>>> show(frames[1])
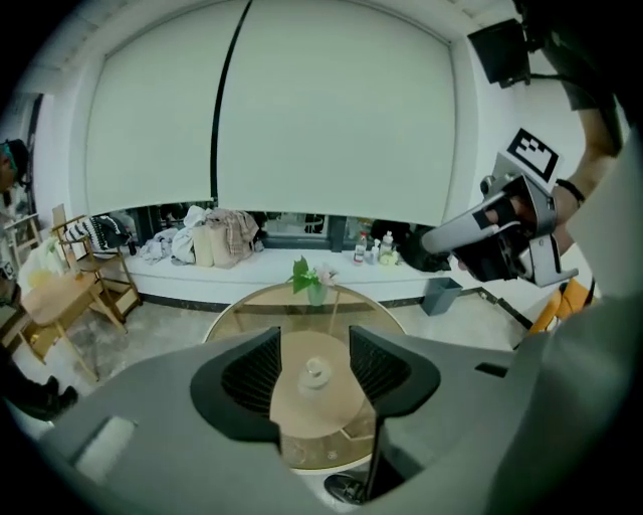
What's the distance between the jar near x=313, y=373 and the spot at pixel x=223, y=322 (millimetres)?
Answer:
About 359 mm
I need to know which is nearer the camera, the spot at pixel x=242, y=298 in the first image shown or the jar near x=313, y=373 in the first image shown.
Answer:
The jar near x=313, y=373 in the first image shown
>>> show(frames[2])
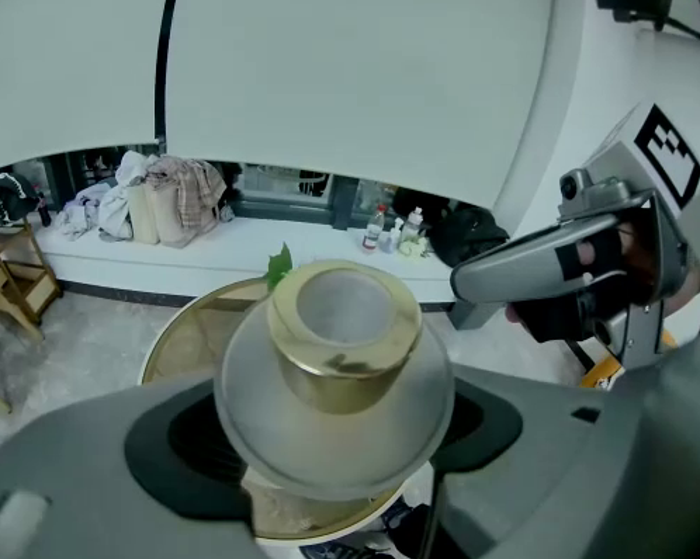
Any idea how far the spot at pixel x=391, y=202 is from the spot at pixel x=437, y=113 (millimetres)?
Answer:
About 716 mm
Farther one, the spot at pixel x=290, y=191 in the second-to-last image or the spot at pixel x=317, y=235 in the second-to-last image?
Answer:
The spot at pixel x=317, y=235 in the second-to-last image
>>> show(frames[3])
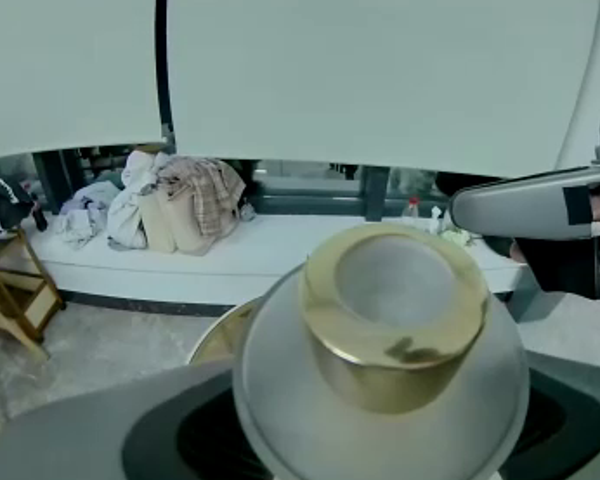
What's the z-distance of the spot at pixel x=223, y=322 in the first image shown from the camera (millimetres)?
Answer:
About 429 mm
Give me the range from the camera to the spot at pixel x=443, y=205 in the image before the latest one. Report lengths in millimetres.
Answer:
About 1283 mm
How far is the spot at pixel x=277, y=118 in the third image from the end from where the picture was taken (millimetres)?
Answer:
About 701 mm
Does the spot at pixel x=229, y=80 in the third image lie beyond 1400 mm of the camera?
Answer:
No
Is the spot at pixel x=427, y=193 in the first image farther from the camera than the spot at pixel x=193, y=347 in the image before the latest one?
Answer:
Yes
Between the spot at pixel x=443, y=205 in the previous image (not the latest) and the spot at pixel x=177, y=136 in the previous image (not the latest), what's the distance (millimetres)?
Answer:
About 1481 mm
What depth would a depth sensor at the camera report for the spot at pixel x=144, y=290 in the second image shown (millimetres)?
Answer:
About 790 mm
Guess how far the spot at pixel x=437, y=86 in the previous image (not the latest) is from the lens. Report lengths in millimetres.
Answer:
About 676 mm
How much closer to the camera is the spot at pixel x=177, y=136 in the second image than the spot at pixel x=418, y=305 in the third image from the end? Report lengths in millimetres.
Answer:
587 mm
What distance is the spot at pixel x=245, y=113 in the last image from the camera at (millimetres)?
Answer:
About 925 mm
